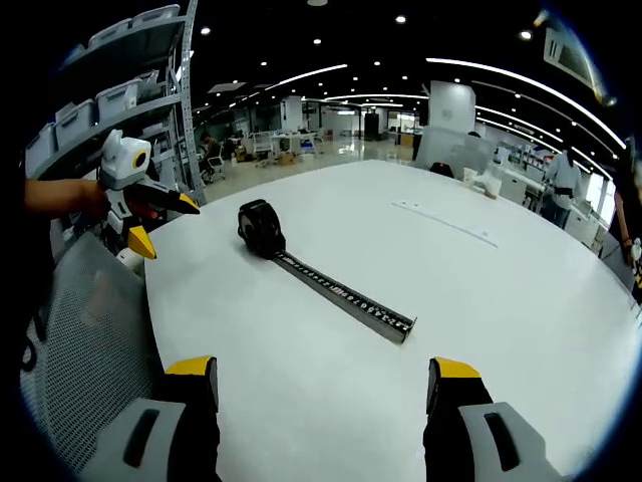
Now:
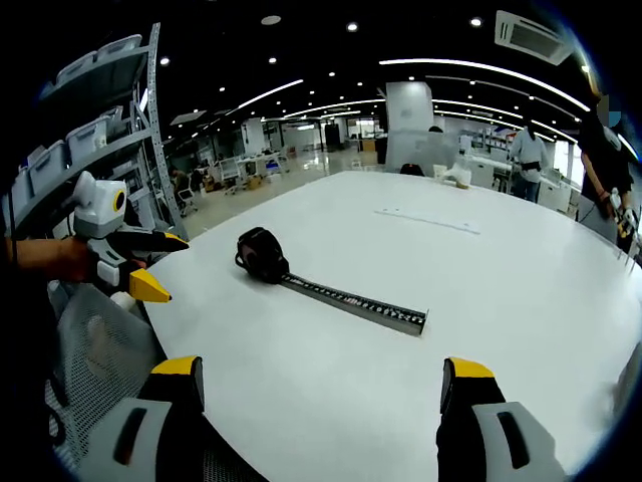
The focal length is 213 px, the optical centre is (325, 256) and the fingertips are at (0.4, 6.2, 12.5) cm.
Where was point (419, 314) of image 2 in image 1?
[406, 320]
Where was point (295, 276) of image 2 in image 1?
[289, 255]
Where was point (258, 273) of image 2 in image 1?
[253, 246]
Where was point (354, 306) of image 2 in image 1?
[339, 297]
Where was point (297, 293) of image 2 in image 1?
[287, 273]
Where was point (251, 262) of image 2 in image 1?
[248, 234]
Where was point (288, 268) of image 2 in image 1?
[284, 245]
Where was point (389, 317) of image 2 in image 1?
[372, 317]
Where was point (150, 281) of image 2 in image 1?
[143, 239]
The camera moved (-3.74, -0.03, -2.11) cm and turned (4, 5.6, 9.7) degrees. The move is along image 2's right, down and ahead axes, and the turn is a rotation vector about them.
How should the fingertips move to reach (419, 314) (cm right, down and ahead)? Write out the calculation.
Match in image 1: (406, 320)
Lens distortion: too large to triangulate
Estimated depth ≈ 24.0 cm
Right of the camera ≈ 11.8 cm
Down from the camera ≈ 7.2 cm
Offset = (right, down, depth) - fingertips = (11.8, 7.2, 24.0) - (0.4, 6.2, 12.5) = (11.4, 1.0, 11.5) cm
Between the fingers? no
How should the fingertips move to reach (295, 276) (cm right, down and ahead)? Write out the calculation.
Match in image 1: (289, 255)
Lens distortion: small
With the camera's turn undone = (289, 255) rotated by (-4, -5.6, -9.7) degrees = (269, 278)
Parallax in x = 269 - 295 = -26 px
Pixels from centre = 269 - 325 = -56 px
Depth = (focal length × move right - pixels from centre × move ahead) / parallax = (213 × (-3.74) - (-56) × (-2.11)) / (-26) = (-796.62 - 118.16) / (-26) = -914.78 / (-26) = 35.2 cm
Right of the camera = (x - centre x) × depth / focal length = (295 - 325) × 35.2 / 213 = -5.0 cm
Down from the camera = (y - centre y) × depth / focal length = (276 - 256) × 35.2 / 213 = 3.3 cm
Offset = (right, down, depth) - fingertips = (-5.0, 3.3, 35.2) - (0.4, 6.2, 12.5) = (-5.4, -2.9, 22.7) cm
Between the fingers? no
